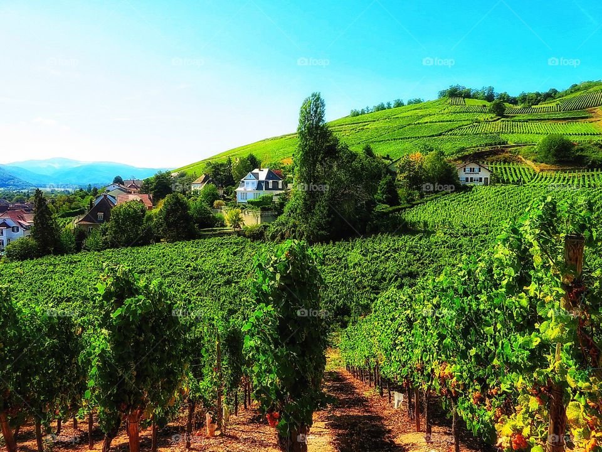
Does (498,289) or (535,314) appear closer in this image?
(535,314)

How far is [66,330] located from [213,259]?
101 ft

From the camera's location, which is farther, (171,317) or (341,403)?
(341,403)

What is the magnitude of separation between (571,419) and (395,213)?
4717cm

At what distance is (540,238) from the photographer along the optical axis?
418 centimetres

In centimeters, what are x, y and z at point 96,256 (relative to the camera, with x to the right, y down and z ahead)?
(-2483, 370, 4516)

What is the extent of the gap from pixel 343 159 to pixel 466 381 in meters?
39.9

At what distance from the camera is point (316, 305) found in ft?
21.4

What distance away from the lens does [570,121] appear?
75.6 m

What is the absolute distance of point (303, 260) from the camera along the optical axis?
6402 mm

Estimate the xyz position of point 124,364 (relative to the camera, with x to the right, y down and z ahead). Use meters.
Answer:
(-3.09, 2.42, 6.49)

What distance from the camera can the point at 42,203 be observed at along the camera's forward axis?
48625 millimetres

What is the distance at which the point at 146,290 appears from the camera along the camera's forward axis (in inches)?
271

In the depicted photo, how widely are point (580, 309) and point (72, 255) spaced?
5503cm

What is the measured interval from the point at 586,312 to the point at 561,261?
627 mm

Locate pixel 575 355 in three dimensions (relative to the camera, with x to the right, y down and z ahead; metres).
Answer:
(2.86, 1.35, 3.86)

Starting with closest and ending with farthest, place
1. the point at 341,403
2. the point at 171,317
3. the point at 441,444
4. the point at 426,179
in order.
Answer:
1. the point at 171,317
2. the point at 441,444
3. the point at 341,403
4. the point at 426,179

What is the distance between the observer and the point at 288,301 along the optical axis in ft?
20.4

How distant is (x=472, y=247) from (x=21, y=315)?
3305cm

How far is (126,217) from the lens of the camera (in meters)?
50.5

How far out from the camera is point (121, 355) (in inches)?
256

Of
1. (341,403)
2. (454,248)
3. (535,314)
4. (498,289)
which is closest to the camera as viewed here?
(535,314)

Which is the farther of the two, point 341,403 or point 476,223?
point 476,223
